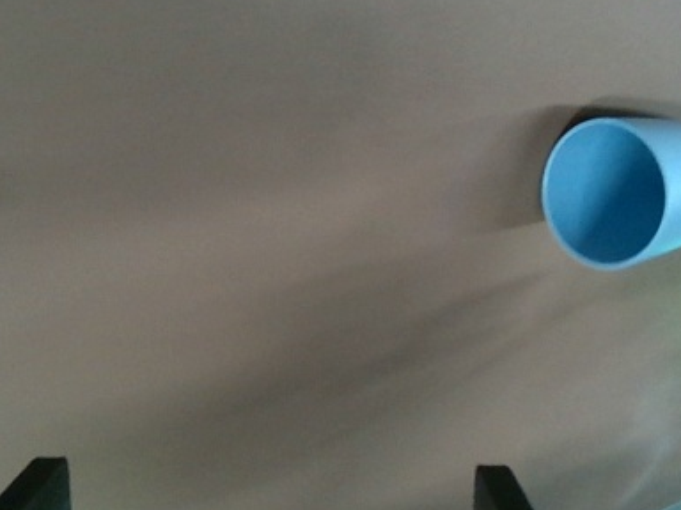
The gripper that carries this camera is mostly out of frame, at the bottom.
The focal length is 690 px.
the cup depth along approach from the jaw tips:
0.240 m
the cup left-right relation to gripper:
right
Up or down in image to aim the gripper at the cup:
up
